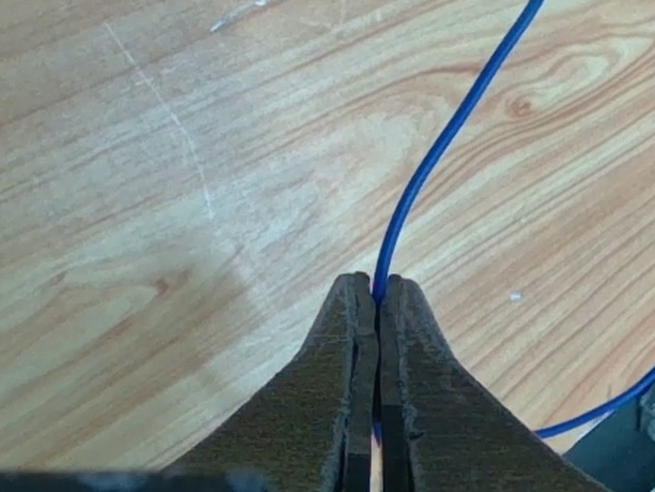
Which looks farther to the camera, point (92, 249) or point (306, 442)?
point (92, 249)

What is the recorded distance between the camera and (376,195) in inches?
7.56

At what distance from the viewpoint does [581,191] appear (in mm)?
214

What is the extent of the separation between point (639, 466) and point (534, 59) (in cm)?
11.2

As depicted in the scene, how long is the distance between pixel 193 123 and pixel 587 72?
9.5 cm

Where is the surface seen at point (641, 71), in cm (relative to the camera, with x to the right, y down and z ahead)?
(7.5, -4.2, 22.1)

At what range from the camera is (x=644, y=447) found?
246mm

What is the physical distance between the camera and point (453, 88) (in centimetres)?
19.9

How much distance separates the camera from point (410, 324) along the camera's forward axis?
122 millimetres

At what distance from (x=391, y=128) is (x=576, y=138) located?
49 mm

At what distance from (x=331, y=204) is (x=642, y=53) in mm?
90

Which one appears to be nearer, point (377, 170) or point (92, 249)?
point (92, 249)

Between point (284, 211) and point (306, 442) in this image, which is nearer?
point (306, 442)

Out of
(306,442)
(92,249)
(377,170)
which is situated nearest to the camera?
(306,442)

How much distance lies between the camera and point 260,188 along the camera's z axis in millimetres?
181

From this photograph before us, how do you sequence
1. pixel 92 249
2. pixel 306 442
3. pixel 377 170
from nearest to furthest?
pixel 306 442
pixel 92 249
pixel 377 170

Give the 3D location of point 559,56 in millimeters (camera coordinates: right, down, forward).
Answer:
(53, -43, 211)

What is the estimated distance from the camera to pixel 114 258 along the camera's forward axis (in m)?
0.17

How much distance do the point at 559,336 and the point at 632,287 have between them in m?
0.02

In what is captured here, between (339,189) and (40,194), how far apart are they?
0.06 meters

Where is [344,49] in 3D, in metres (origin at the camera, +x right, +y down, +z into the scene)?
(0.004, -0.039, 0.187)

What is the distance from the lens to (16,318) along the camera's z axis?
0.16 meters

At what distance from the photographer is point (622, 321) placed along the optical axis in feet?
0.72
